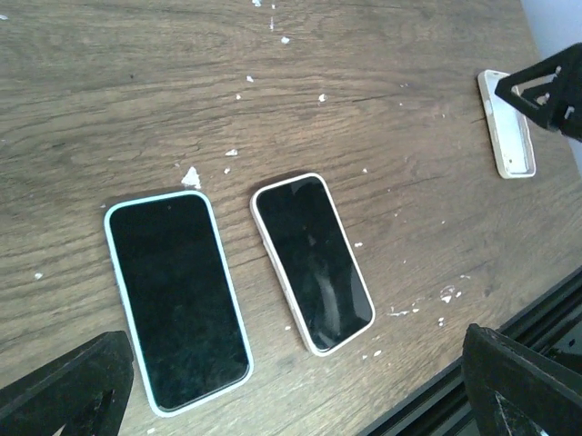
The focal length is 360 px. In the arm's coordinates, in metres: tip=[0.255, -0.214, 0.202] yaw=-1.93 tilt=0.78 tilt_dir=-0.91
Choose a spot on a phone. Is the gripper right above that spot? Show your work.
Phone: pixel (178, 299)
Going straight down, the gripper lands at: (181, 318)
Gap right in the image ≈ -0.003 m
Gap up in the image ≈ 0.013 m
Image right, in the arm's axes = (cos(yaw), sin(yaw)) = (cos(-1.93), sin(-1.93)) = (-0.352, -0.936)
Image up, in the arm's axes = (-sin(yaw), cos(yaw)) = (0.936, -0.352)
Move = gap right × image right + gap up × image up = -0.003 × (-0.352, -0.936) + 0.013 × (0.936, -0.352) = (0.013, -0.002) m
Goal = tip + move = (0.255, -0.214) + (0.013, -0.002) = (0.268, -0.216) m
Distance to move = √(0.013² + (-0.002)²) = 0.013 m
Lined up (within 0.02 m)? 0.013 < 0.02, so yes
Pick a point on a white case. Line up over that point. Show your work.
White case: pixel (125, 302)
Going straight down, the gripper lands at: (181, 318)
Gap right in the image ≈ -0.037 m
Gap up in the image ≈ 0.012 m
Image right, in the arm's axes = (cos(yaw), sin(yaw)) = (cos(-1.93), sin(-1.93)) = (-0.352, -0.936)
Image up, in the arm's axes = (-sin(yaw), cos(yaw)) = (0.936, -0.352)
Move = gap right × image right + gap up × image up = -0.037 × (-0.352, -0.936) + 0.012 × (0.936, -0.352) = (0.024, 0.030) m
Goal = tip + move = (0.255, -0.214) + (0.024, 0.030) = (0.279, -0.184) m
Distance to move = √(0.024² + 0.030²) = 0.038 m
Lined up before moving (within 0.02 m)? 0.038 ≥ 0.02, so no
